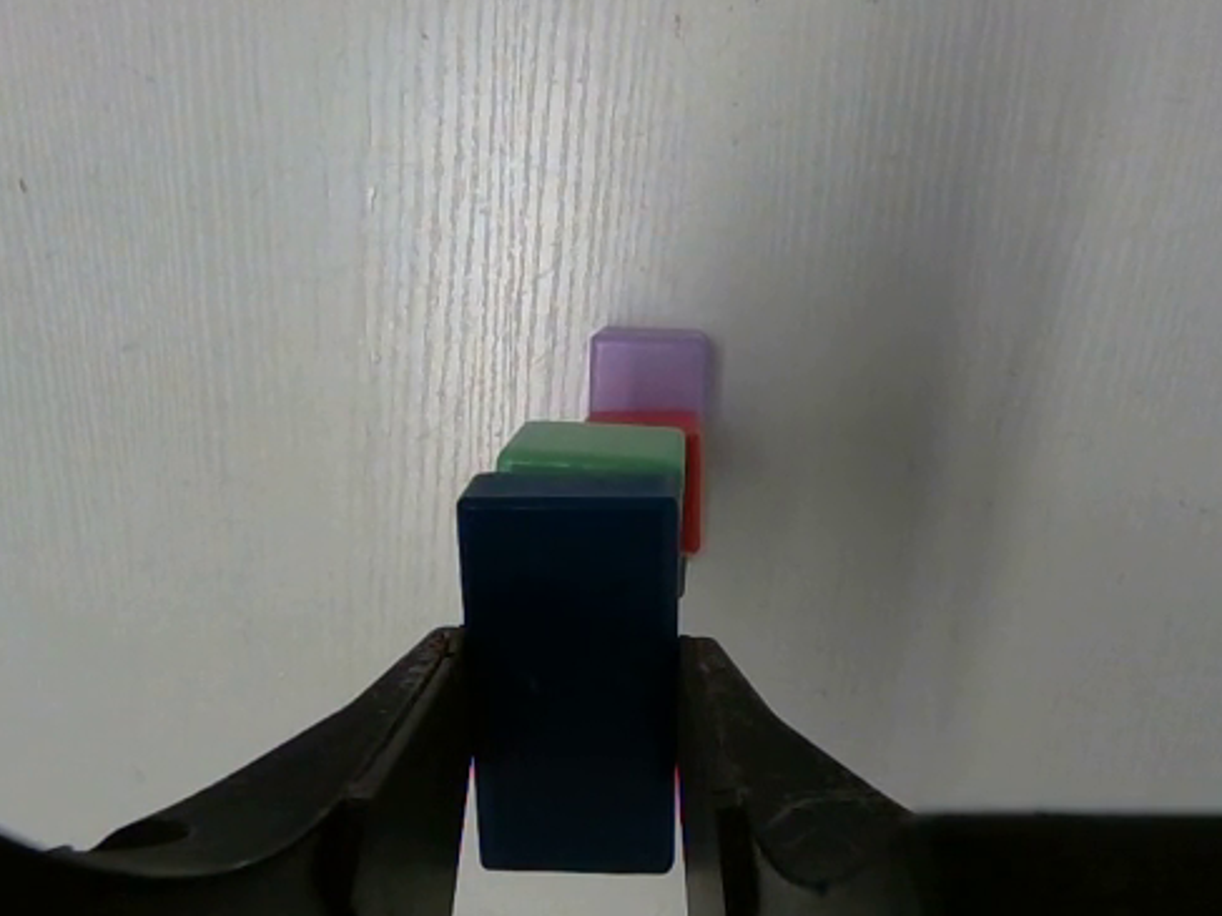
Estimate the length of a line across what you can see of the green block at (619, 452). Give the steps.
Physical size: about 2.9 cm
Opposite edges: (507, 442), (684, 459)
Size in pixels = sqrt((684 - 507)^2 + (459 - 442)^2) = 178 px
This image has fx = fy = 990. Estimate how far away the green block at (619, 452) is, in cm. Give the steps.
Depth = focal length * physical size / size in pixels = 990 * 2.9 / 178 = 16.1 cm
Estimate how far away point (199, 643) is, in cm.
32.0
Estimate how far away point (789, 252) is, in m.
0.273
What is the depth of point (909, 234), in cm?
27.0
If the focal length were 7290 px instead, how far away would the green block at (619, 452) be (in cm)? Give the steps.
Depth = focal length * physical size / size in pixels = 7290 * 2.9 / 178 = 118.8 cm
